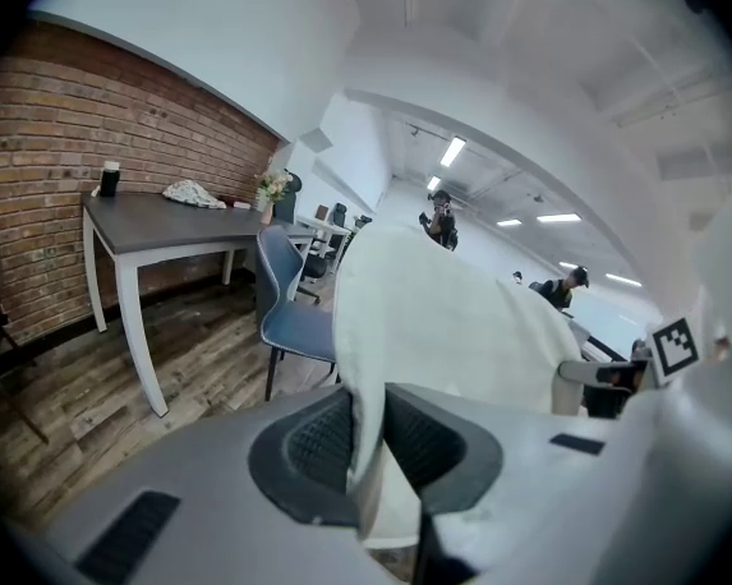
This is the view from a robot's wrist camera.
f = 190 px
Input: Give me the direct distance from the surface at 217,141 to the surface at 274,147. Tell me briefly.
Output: ~0.62 m
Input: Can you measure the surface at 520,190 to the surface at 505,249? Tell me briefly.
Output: It's about 2.06 m.
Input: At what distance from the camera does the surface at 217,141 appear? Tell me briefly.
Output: 0.90 m or so.
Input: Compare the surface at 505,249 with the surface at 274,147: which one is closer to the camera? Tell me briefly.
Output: That's the surface at 274,147.
